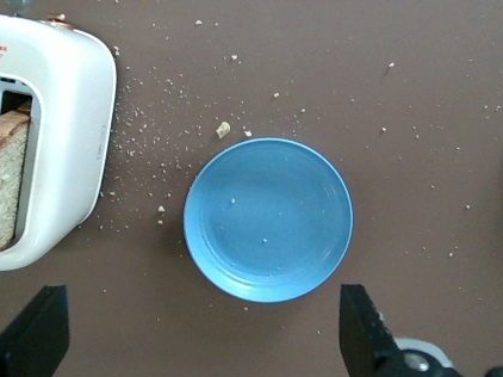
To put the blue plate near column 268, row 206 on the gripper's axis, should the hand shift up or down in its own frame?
down
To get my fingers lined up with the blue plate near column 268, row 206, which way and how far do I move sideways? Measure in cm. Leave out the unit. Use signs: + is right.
5.1
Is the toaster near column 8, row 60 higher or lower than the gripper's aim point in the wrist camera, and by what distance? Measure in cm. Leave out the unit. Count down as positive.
-9.2
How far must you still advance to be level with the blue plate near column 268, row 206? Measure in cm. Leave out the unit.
38.5
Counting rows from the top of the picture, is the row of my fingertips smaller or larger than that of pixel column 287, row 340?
smaller
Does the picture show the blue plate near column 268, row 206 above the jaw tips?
yes
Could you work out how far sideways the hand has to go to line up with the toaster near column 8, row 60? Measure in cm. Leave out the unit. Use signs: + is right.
-17.6
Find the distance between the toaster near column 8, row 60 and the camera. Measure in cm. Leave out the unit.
37.9
